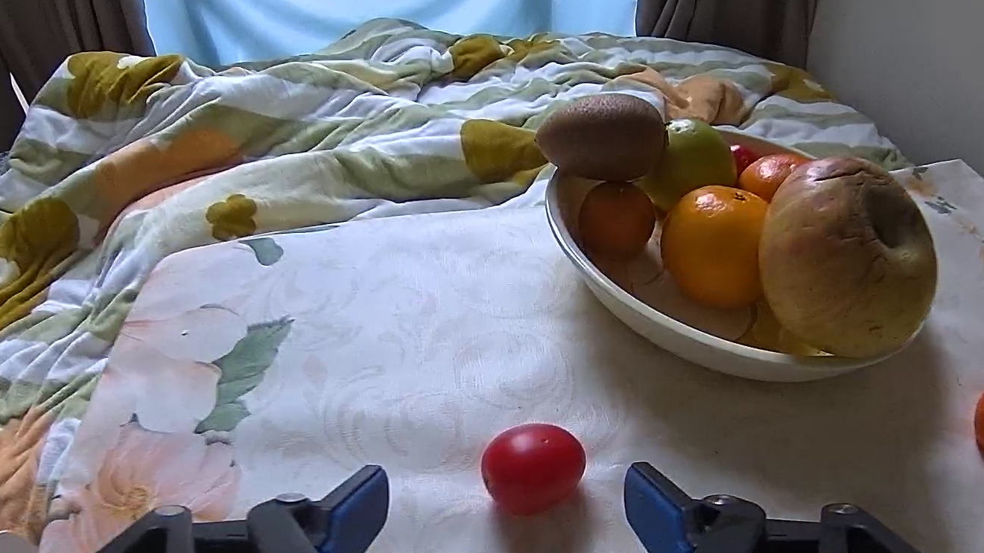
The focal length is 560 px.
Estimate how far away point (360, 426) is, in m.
0.204
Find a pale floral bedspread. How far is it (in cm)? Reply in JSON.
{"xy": [136, 160], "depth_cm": 62.7}
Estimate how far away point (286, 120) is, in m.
0.725
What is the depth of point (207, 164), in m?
0.675
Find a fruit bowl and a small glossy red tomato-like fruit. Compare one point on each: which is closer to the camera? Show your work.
Fruit bowl: at (646, 308), depth ≈ 19.6 cm
Small glossy red tomato-like fruit: at (534, 466), depth ≈ 16.9 cm
Compare the depths: 16.9 < 19.6
Closer: small glossy red tomato-like fruit
